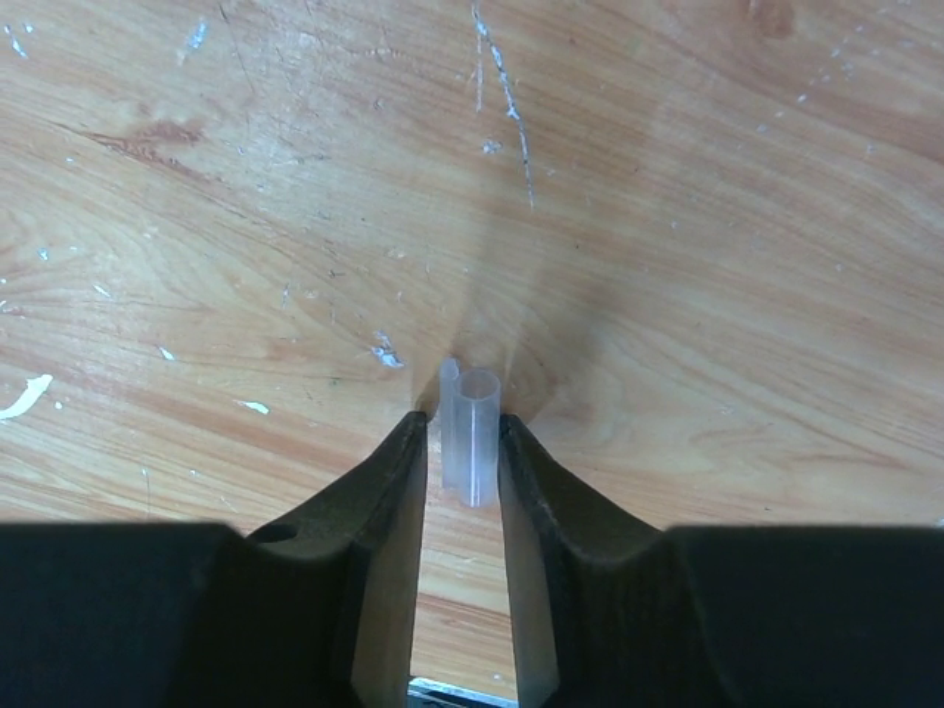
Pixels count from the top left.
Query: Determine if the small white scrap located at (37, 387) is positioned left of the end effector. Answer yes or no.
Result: Yes.
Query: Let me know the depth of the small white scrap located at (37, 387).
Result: ~6 inches.
